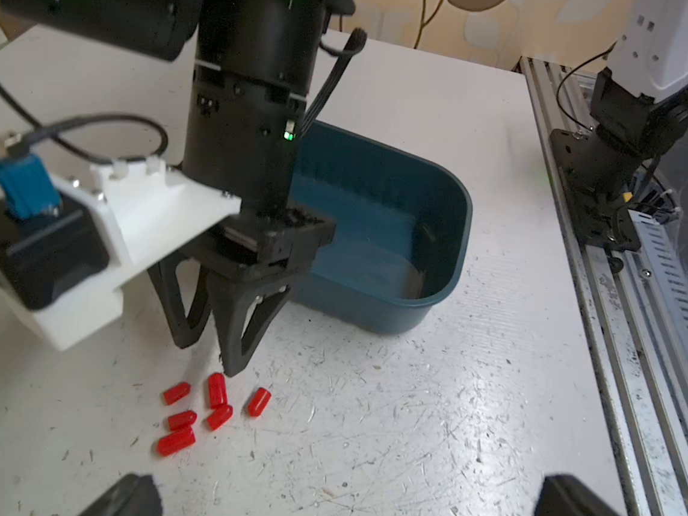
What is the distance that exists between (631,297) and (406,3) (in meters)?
0.550

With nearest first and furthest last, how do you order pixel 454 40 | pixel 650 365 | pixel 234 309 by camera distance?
pixel 234 309
pixel 650 365
pixel 454 40

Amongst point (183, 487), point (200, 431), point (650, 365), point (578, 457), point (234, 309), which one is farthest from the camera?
point (650, 365)

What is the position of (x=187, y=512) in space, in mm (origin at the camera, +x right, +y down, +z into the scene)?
(-97, 148, 250)

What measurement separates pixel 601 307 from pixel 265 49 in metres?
0.382

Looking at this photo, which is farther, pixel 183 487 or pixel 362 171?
pixel 362 171

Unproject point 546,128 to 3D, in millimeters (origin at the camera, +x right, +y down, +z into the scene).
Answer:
(292, -174, 578)

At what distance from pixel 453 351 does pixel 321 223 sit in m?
0.178

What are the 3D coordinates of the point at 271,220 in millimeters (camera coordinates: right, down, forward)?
(-38, -18, 213)

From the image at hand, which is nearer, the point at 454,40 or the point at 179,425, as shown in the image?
the point at 179,425

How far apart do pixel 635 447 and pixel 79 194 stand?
400mm

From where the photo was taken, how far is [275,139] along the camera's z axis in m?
0.204

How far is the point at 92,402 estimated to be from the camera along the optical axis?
280 mm

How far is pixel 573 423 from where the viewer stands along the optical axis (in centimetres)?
31.8

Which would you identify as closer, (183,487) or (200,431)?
(183,487)

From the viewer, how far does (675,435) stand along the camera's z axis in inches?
12.65

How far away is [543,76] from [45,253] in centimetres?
74.5

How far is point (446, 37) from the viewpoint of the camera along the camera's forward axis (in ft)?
2.319

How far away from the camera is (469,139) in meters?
0.533

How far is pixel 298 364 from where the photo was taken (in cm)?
31.6

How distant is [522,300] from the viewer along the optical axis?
38.5cm

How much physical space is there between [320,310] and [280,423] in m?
0.092

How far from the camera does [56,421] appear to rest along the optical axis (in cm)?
27.0
